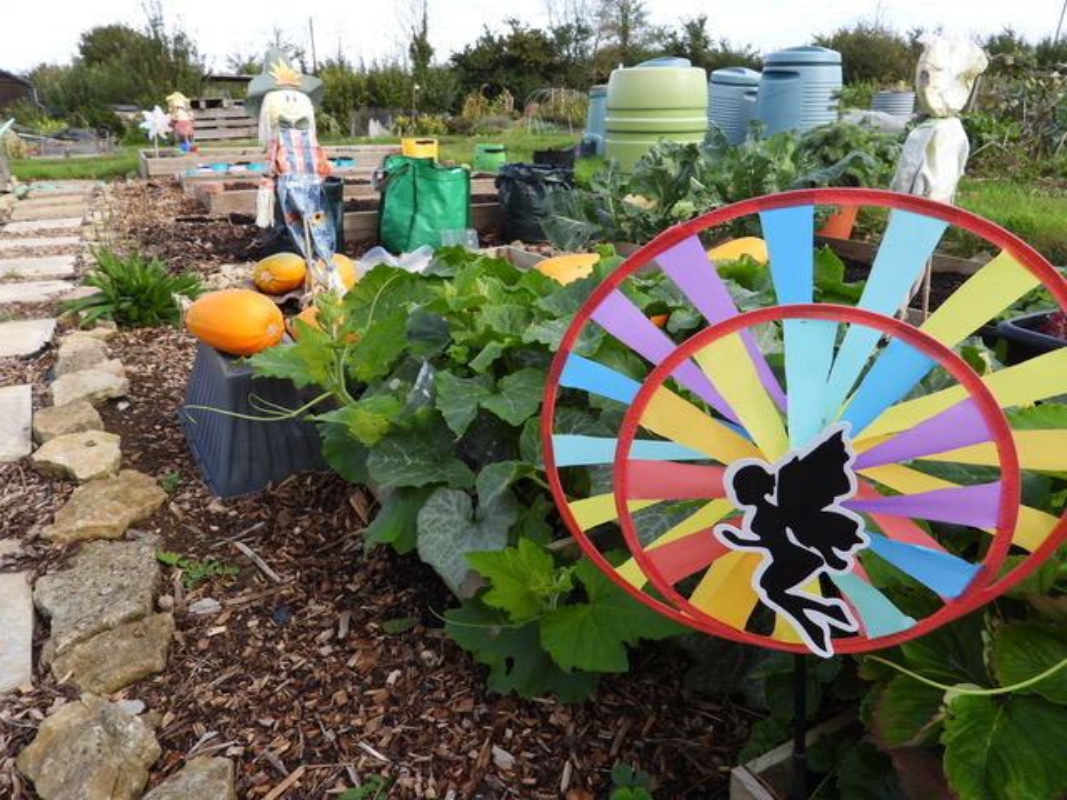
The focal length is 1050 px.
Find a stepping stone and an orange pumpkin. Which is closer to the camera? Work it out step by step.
Stepping stone: at (99, 592), depth ≈ 197.8 cm
Orange pumpkin: at (235, 320), depth ≈ 233.1 cm
Comparison: 197.8 < 233.1
Closer: stepping stone
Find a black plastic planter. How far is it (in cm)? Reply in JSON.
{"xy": [240, 437], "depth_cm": 228.9}
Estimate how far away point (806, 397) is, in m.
1.128
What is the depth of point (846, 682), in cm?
143.9
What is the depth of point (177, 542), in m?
2.168
